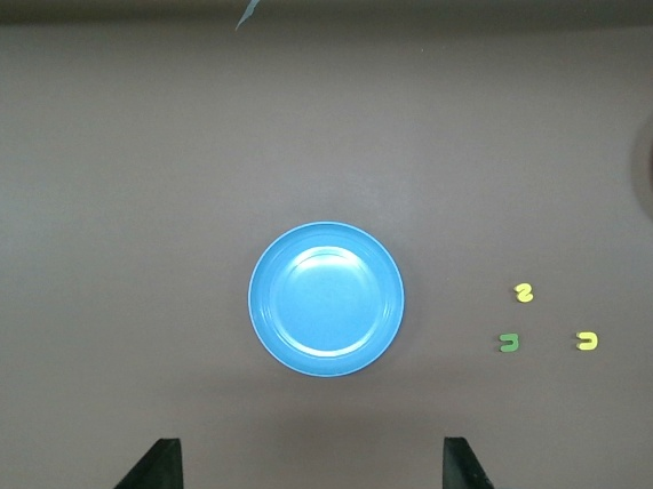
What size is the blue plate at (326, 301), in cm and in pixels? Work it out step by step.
Actual span ≈ 19.8 cm
Edge pixels: (248, 299), (404, 299)
Apparent span = 404 - 248 = 156 px
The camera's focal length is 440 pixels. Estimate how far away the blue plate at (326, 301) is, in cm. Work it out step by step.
Depth = focal length × actual span / apparent span = 440 × 19.8 / 156 = 55.8 cm
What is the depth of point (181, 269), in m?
0.589
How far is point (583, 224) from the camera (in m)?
0.583
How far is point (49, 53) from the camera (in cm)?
58.7
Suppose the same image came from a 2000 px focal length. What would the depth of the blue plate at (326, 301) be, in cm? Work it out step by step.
Depth = focal length × actual span / apparent span = 2000 × 19.8 / 156 = 253.8 cm
